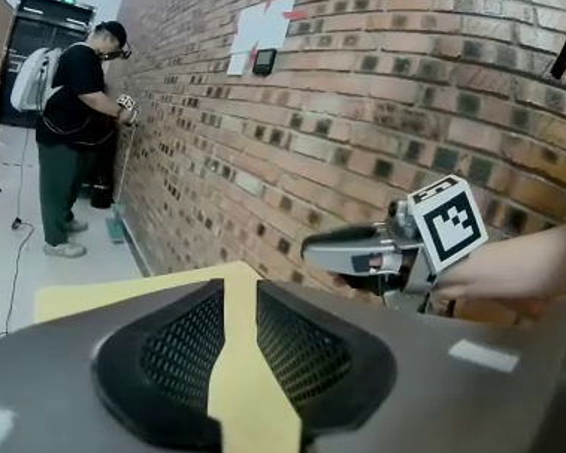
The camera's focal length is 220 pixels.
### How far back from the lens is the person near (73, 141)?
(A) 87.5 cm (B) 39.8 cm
A

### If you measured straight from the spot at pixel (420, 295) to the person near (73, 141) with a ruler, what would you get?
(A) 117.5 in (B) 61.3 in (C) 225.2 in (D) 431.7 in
B

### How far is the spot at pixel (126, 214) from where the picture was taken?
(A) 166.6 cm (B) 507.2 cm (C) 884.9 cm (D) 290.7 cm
A

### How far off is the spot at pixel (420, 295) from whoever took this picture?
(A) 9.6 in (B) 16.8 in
A

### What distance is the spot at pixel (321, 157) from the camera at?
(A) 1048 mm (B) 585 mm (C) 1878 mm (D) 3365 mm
B

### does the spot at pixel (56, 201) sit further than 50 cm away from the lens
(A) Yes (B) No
A

